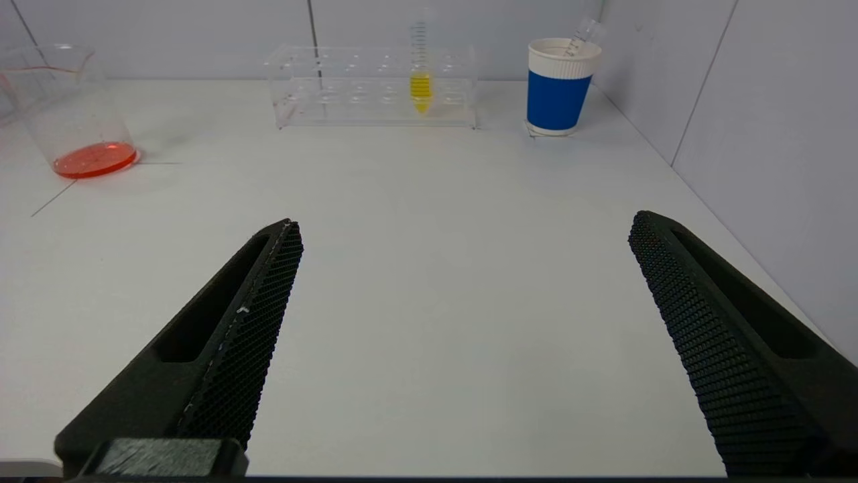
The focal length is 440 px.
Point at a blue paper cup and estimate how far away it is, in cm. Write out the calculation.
Pixel: (561, 72)
Edge pixels: (562, 135), (565, 38)
Apparent size = √((565 − 562)² + (135 − 38)²) = 97 px
True size ≈ 10.8 cm
Depth = focal length × true size ÷ apparent size = 440 × 10.8 ÷ 97 = 49.0 cm
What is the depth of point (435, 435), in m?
0.22
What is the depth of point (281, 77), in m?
0.53
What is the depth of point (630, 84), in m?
0.54
